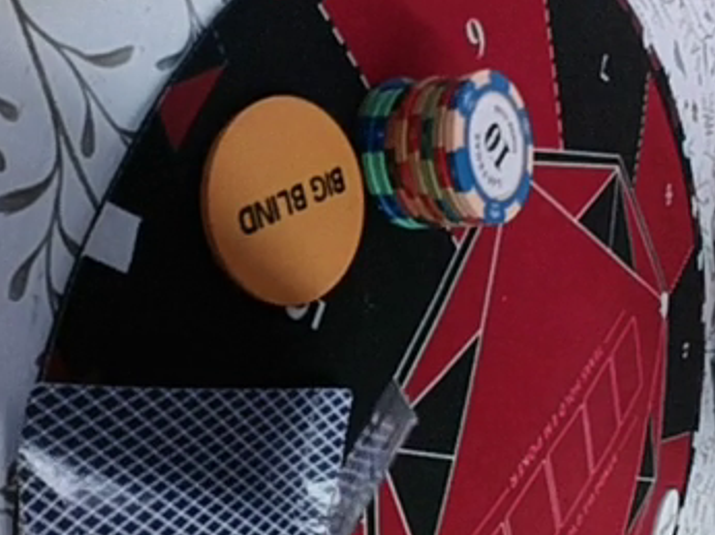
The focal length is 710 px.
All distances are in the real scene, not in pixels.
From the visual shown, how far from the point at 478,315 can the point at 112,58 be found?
144 millimetres

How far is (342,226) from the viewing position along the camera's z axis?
0.173 metres

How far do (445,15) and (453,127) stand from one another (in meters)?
0.068

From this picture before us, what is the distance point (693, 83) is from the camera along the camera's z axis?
17.80 inches

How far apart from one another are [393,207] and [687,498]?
43.1cm

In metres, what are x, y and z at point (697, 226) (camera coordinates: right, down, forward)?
(0.234, -0.028, 0.447)

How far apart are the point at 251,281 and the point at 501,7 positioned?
0.490ft

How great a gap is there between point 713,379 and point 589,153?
1.064ft

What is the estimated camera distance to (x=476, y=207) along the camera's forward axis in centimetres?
17.1

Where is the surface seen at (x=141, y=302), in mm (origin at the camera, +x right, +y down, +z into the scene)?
(-43, 7, 135)

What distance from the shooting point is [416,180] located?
0.561ft

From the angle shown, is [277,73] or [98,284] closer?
[98,284]

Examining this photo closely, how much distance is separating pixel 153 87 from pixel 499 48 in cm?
14.1

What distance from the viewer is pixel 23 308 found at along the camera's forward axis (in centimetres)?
11.9

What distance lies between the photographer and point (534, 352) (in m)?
0.261

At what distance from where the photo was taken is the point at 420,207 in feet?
0.582

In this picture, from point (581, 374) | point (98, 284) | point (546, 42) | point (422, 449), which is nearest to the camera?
point (98, 284)

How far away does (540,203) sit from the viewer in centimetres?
26.2

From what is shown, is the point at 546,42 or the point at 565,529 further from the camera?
the point at 565,529

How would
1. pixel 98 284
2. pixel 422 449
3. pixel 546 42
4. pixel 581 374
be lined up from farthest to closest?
pixel 581 374 > pixel 546 42 > pixel 422 449 > pixel 98 284

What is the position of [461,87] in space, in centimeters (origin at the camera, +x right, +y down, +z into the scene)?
(2.6, -4.4, 16.7)

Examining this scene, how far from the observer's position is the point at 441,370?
0.704 ft
